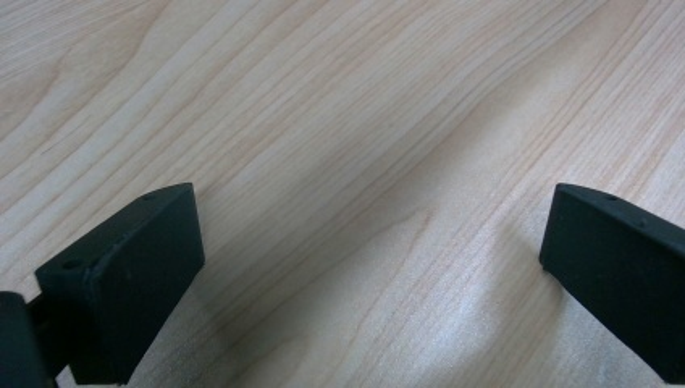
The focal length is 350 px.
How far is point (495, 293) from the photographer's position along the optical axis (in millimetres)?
109

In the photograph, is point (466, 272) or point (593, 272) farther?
point (466, 272)

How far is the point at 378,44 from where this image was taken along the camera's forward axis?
153 millimetres

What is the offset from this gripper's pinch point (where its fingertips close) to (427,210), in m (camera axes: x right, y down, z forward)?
(0.019, 0.004, 0.009)

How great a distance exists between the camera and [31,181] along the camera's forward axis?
0.13 metres

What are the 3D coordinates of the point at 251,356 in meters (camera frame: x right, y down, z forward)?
(-0.027, 0.048, 0.103)

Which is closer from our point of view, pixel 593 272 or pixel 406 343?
pixel 593 272

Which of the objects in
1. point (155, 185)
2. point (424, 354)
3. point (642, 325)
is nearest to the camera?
point (642, 325)

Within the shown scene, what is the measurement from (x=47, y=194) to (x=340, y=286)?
4.38 inches

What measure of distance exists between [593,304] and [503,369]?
0.115 ft

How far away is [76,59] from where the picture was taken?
0.502ft

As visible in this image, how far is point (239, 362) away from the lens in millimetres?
102

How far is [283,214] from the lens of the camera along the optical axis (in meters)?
0.12

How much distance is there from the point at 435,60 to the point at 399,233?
7.9 centimetres

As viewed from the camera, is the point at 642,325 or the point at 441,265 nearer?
the point at 642,325

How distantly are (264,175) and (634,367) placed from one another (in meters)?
0.13

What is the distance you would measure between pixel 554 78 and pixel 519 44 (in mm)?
22

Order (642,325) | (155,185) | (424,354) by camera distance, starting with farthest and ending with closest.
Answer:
(155,185)
(424,354)
(642,325)

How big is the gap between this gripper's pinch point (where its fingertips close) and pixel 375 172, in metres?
0.02

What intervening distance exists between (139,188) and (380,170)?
87 millimetres

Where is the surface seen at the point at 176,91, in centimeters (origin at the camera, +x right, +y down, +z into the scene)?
(-6.9, -4.3, 14.4)

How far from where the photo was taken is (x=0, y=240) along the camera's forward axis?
11.9 centimetres

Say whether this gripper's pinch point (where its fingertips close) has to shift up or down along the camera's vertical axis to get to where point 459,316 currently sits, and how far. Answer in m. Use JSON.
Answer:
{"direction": "down", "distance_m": 0.035}

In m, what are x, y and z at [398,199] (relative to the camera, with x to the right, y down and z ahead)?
(0.019, 0.002, 0.123)

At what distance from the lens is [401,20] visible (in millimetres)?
159

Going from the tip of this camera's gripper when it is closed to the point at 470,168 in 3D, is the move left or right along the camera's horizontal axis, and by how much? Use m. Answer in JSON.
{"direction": "right", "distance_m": 0.037}

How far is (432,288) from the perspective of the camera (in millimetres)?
110
